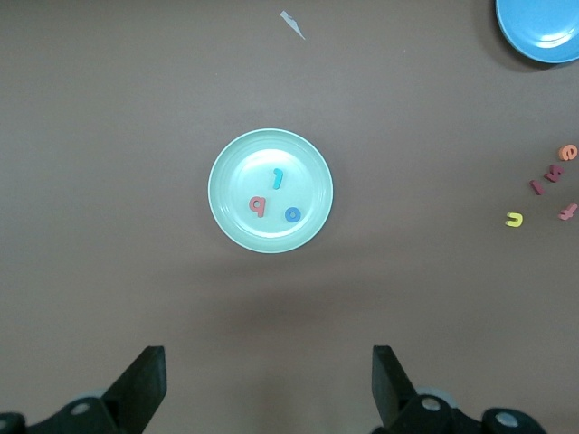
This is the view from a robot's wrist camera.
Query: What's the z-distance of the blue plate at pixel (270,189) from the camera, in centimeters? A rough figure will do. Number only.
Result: 57
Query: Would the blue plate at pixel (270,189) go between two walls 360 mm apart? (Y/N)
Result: Y.
